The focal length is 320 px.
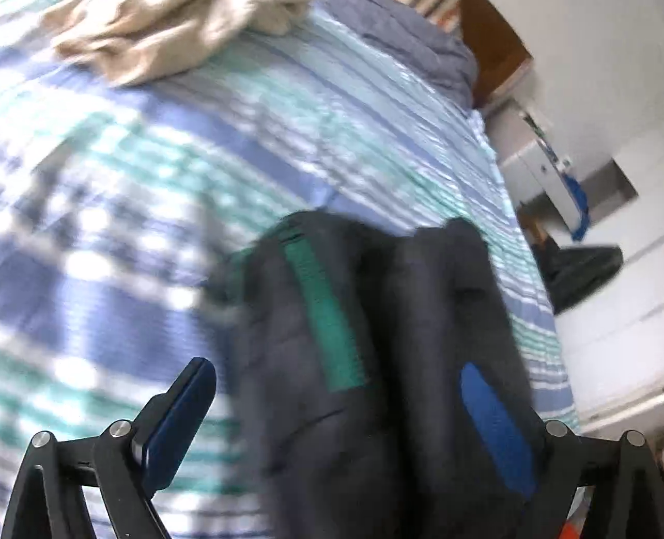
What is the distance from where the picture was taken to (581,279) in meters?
1.583

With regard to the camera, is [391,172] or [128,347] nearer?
[128,347]

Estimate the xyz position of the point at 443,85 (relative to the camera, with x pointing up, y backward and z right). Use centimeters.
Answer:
(78.7, -113.7, 47.2)

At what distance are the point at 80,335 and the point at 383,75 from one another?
3.148 ft

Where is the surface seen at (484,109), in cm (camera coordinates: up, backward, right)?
(104.7, -171.4, 98.9)

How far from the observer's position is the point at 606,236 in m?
1.692

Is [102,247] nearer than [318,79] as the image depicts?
Yes

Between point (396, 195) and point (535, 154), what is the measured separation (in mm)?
1535

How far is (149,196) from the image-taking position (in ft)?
0.700

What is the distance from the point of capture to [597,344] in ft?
5.228

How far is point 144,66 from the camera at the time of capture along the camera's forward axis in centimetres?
23.0

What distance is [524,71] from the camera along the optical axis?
132.1 centimetres

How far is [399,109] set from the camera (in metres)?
0.713

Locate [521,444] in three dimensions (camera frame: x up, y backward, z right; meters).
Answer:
(-0.046, -0.063, 0.049)

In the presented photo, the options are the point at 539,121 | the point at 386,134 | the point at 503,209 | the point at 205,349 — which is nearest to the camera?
the point at 205,349

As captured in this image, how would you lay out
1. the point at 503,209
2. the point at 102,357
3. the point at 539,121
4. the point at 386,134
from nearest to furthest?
the point at 102,357, the point at 386,134, the point at 503,209, the point at 539,121

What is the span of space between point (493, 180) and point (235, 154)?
970mm

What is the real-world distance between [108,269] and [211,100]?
226 millimetres

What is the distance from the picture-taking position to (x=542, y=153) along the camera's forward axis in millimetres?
1444

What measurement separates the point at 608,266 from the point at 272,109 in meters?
2.119

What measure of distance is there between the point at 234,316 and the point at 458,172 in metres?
0.733

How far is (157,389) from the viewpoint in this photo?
0.165 meters

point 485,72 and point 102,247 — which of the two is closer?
point 102,247
